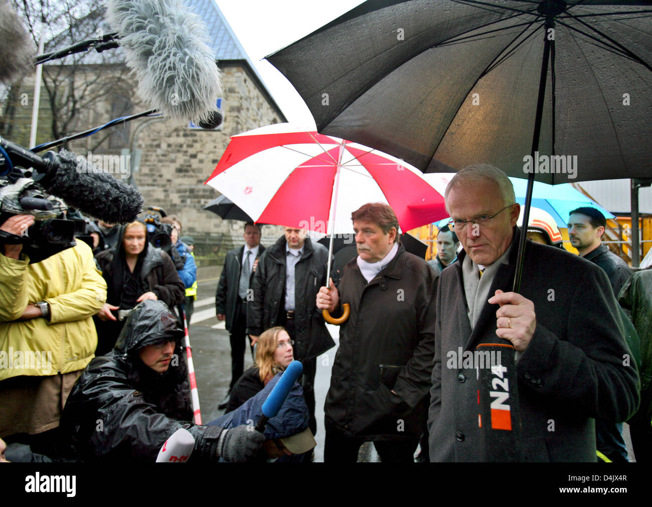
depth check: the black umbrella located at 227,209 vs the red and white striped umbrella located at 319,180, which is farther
the black umbrella
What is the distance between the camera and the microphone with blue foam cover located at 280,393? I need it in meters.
1.105 meters
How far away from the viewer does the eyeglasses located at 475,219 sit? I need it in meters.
1.130 meters
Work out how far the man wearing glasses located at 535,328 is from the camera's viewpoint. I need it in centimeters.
96.8 centimeters
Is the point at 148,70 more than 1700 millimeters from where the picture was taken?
no
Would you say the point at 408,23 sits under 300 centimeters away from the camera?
yes
